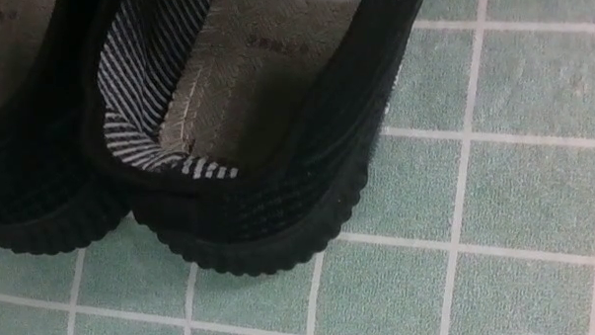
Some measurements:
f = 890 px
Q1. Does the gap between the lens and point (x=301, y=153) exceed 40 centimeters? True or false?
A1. false

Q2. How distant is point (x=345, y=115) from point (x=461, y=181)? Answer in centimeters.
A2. about 6.7 centimeters

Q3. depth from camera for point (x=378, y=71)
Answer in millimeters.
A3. about 293 millimeters

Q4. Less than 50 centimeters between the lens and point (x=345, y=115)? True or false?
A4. true

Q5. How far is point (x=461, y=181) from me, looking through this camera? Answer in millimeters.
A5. about 328 millimeters

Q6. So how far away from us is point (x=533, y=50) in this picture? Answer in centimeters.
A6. about 33.0 centimeters

